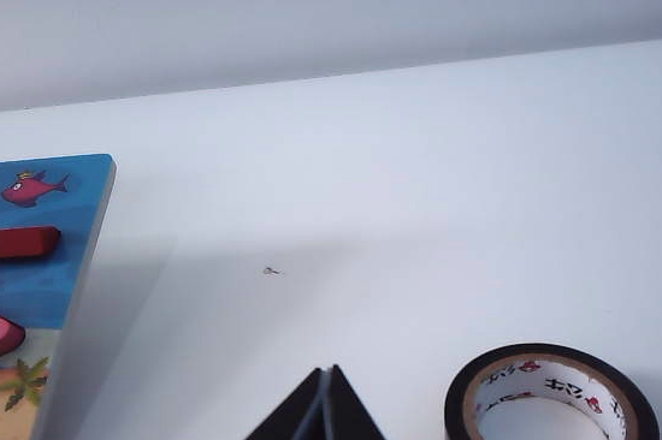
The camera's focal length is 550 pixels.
Sideways adjustment for the colourful puzzle board at column 60, row 192, in millimetres? No need to be exact. Number only. Use signs: + is right.
-124
how far ahead of the gripper tips is the colourful puzzle board at column 60, row 192 along its axis
Answer in millimetres. No need to be exact. Number only.
127
What's the image-vertical offset of the colourful puzzle board at column 60, row 192 from the gripper's line in the wrist camera, in millimetres? No need to be exact. Number only. Count down as positive.
-15
